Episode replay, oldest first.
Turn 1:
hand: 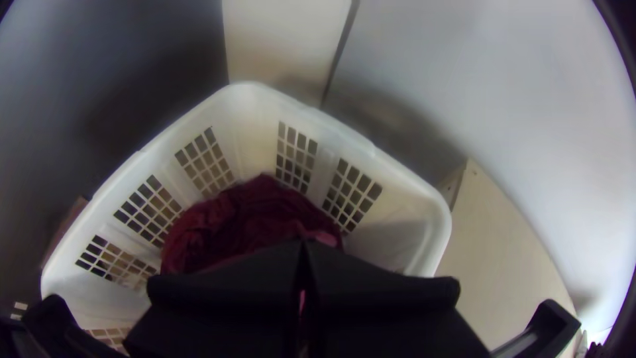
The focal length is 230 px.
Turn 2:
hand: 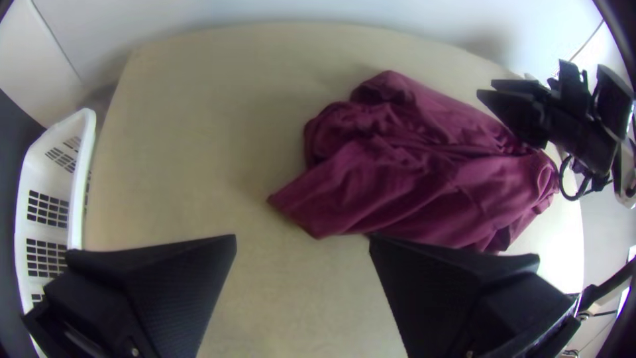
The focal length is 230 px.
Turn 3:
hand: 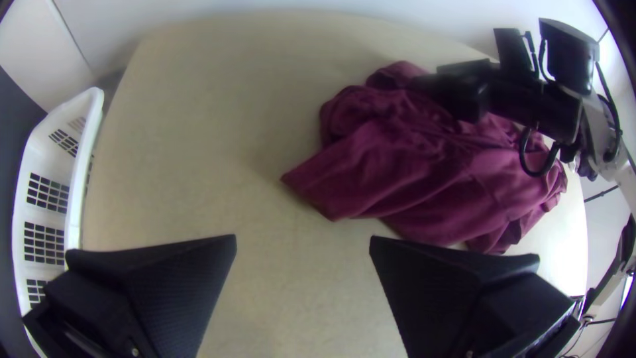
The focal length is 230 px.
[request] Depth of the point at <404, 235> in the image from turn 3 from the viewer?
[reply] Judging by eye, the point at <404, 235> in the image from turn 3 is 0.221 metres from the camera.
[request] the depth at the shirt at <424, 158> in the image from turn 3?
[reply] The camera sees the shirt at <424, 158> in the image from turn 3 at a depth of 0.224 metres.
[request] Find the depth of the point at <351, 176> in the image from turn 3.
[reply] The distance between the lens and the point at <351, 176> in the image from turn 3 is 0.215 metres.
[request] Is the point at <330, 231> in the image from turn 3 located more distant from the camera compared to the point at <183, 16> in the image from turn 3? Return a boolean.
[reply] False
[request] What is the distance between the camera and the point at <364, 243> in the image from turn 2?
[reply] The point at <364, 243> in the image from turn 2 has a depth from the camera of 0.238 metres.
